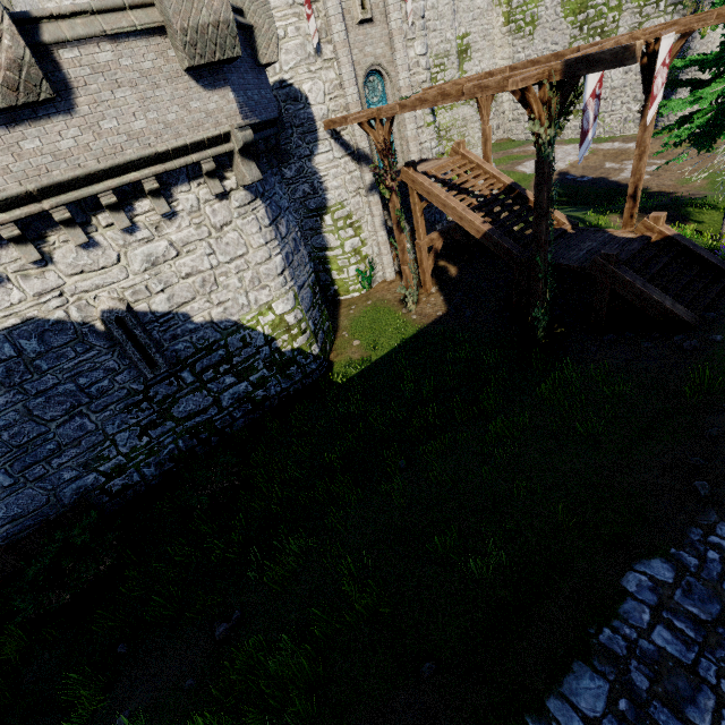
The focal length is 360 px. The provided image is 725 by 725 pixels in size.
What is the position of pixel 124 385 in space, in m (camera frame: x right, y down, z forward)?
(-6.78, 0.66, 10.30)

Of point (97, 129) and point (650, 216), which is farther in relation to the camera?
point (650, 216)

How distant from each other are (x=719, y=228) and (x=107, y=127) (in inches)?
826

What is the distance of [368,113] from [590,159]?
22.4 metres

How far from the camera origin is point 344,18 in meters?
14.1

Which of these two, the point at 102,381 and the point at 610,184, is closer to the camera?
the point at 102,381

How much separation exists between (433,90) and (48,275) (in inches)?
545

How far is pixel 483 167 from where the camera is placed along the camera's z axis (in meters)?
15.2

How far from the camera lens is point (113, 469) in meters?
10.9

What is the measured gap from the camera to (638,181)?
12633mm

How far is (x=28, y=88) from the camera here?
678cm

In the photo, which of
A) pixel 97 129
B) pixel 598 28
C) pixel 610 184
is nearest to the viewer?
pixel 97 129

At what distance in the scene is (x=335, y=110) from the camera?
1513 cm

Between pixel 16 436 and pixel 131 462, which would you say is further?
pixel 131 462

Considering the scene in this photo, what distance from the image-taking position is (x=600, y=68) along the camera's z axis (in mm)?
7312

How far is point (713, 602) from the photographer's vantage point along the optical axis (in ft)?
13.6

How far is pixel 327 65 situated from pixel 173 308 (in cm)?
1167

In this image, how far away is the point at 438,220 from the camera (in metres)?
20.8

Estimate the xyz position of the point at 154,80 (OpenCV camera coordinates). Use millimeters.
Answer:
(-4619, -6255, 8055)

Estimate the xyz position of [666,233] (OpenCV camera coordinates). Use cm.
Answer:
(969, -410, 1155)

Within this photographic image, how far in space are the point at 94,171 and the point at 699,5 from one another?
120ft

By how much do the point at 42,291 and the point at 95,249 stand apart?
60.0 inches

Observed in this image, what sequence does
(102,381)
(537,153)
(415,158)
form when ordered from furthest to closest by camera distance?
(415,158) > (102,381) > (537,153)
